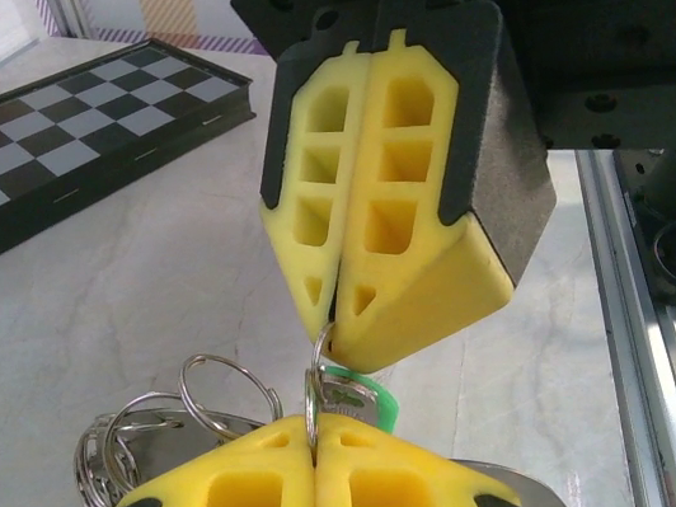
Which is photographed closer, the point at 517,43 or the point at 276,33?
the point at 517,43

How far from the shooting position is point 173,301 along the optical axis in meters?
0.356

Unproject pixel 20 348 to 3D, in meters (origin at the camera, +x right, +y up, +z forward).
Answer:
(-0.215, -0.065, 0.324)

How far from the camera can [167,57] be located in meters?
0.556

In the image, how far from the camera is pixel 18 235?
38.9 centimetres

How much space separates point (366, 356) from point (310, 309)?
0.015 m

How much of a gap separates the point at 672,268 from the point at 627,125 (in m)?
0.308

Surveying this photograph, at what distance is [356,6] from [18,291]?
358 millimetres

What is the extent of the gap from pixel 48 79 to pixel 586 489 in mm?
596

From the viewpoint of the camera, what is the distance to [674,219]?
1.285ft

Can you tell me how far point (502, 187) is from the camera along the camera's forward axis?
9.5cm

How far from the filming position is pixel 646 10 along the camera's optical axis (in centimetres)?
10.0

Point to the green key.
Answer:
[360,397]

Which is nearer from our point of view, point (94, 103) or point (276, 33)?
point (276, 33)

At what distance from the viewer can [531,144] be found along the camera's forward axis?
106 millimetres

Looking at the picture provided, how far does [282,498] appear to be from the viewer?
0.211 ft

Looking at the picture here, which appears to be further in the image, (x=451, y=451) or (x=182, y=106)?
(x=182, y=106)

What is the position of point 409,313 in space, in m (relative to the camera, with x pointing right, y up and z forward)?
(0.014, -0.011, 0.096)
